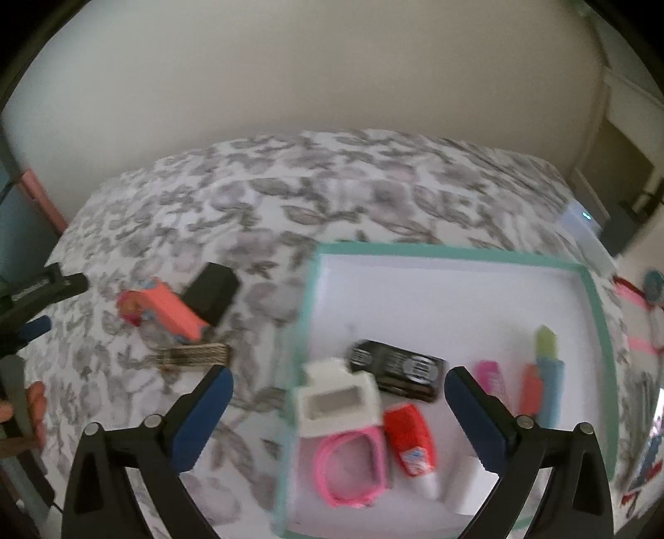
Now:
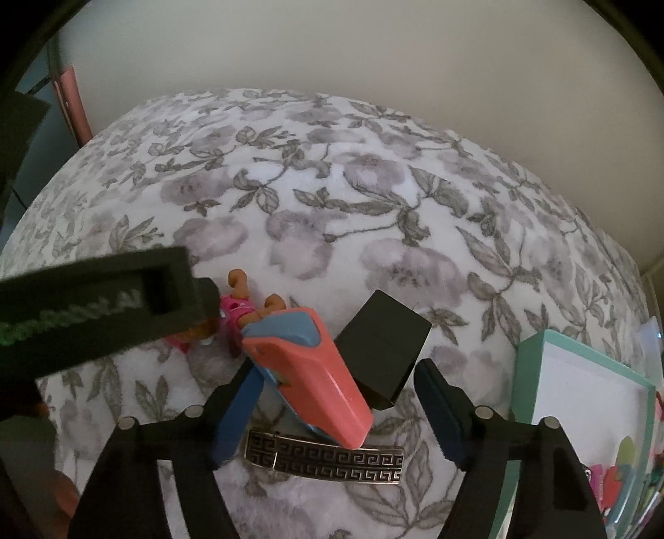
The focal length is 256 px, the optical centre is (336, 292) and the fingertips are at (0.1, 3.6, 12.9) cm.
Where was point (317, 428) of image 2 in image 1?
[182, 337]
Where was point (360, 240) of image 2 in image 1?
[216, 240]
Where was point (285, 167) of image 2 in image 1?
[179, 213]
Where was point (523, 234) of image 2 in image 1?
[342, 187]
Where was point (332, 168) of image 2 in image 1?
[204, 203]
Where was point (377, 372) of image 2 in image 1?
[200, 300]
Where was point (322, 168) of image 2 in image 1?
[198, 205]
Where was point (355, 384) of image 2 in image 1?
[187, 308]
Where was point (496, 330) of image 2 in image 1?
[304, 261]
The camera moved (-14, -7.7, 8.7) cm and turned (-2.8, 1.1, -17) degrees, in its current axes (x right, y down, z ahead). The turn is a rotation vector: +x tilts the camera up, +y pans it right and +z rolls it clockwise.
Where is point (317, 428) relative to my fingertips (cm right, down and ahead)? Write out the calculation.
Match in image 1: (182, 337)
Lens distortion: too large to triangulate
Estimated depth ≈ 11.0 cm
Right of the camera ≈ -0.9 cm
Down from the camera ≈ 6.5 cm
Offset = (right, down, depth) − fingertips = (-0.9, 6.5, 11.0) − (0.1, 3.6, 12.9) = (-1.0, 2.9, -1.9) cm
Between the fingers? no
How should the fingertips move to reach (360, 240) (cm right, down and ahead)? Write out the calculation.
Match in image 1: (216, 240)
Lens distortion: too large to triangulate
Estimated depth ≈ 18.4 cm
Right of the camera = (x − centre x) × depth ÷ focal length = (360 − 336) × 18.4 ÷ 256 = 1.7 cm
Down from the camera = (y − centre y) × depth ÷ focal length = (240 − 292) × 18.4 ÷ 256 = -3.7 cm
Offset = (right, down, depth) − fingertips = (1.7, -3.7, 18.4) − (0.1, 3.6, 12.9) = (1.6, -7.3, 5.5) cm
Between the fingers? no
